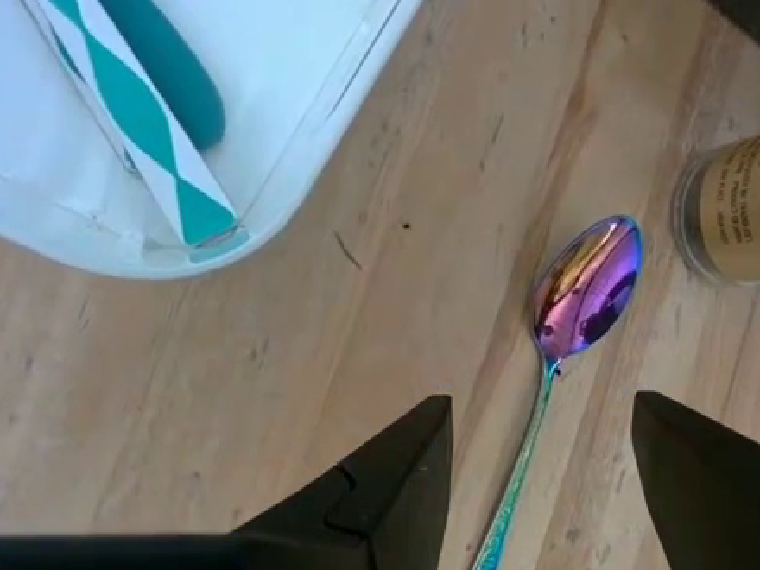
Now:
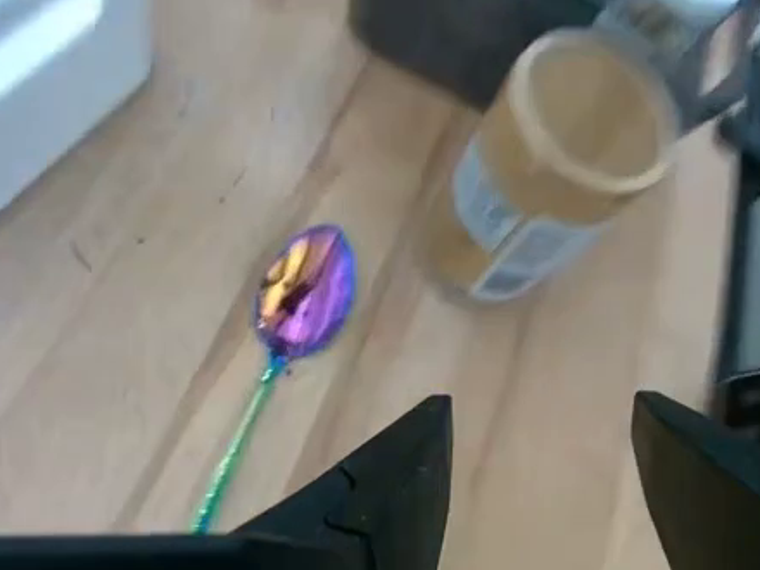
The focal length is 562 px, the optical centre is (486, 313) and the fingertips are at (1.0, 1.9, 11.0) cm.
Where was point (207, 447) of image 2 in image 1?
[493, 459]
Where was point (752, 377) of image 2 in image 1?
out of view
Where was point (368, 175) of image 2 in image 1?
[626, 118]
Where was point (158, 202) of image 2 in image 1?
[417, 173]
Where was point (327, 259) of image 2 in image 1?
[613, 254]
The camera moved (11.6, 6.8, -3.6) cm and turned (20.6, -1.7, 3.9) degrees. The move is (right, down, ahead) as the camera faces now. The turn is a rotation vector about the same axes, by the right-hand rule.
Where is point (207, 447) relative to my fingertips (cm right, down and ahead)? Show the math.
In image 1: (493, 459)
Lens distortion: small
Without the rotation = (493, 459) rotated by (-20.6, 1.7, -3.9) degrees = (532, 707)
Parallax in x = 532 - 207 = 325 px
Pixels from centre = 532 - 486 = 46 px
Depth = (focal length * move right - pixels from centre * move ahead) / parallax = (562 * 11.6 - 46 * (-3.6)) / 325 = (6519.2 - (-165.6)) / 325 = 6684.8 / 325 = 20.6 cm
Right of the camera = (x - centre x) * depth / focal length = (207 - 486) * 20.6 / 562 = -10.2 cm
Down from the camera = (y - centre y) * depth / focal length = (447 - 313) * 20.6 / 562 = 4.9 cm
Offset = (right, down, depth) - fingertips = (-10.2, 4.9, 20.6) - (1.0, 1.9, 11.0) = (-11.2, 3.0, 9.6) cm
Between the fingers? no
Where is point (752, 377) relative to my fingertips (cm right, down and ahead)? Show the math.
In image 1: out of view, so can't triangulate
Estimated depth ~ 27.2 cm
Right of the camera = (x - centre x) * depth / focal length = (752 - 486) * 27.2 / 562 = 12.9 cm
Down from the camera = (y - centre y) * depth / focal length = (377 - 313) * 27.2 / 562 = 3.1 cm
Offset = (right, down, depth) - fingertips = (12.9, 3.1, 27.2) - (1.0, 1.9, 11.0) = (11.9, 1.2, 16.2) cm
Between the fingers? no
